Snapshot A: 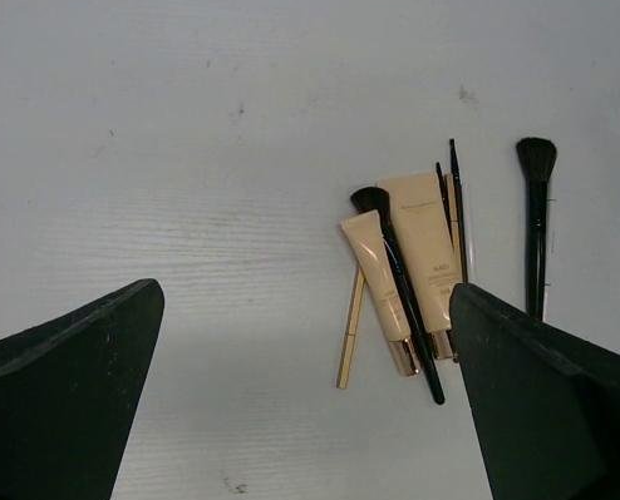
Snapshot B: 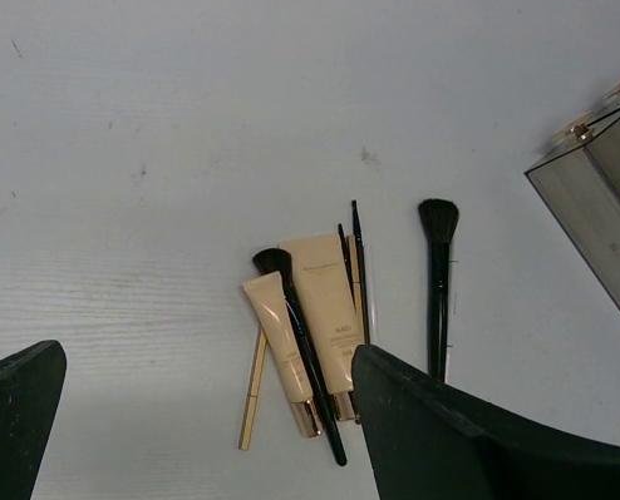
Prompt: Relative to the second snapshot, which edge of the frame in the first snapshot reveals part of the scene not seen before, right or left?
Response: left

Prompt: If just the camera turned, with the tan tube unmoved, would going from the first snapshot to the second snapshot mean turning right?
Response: yes

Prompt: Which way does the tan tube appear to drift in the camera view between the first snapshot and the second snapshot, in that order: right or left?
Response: left

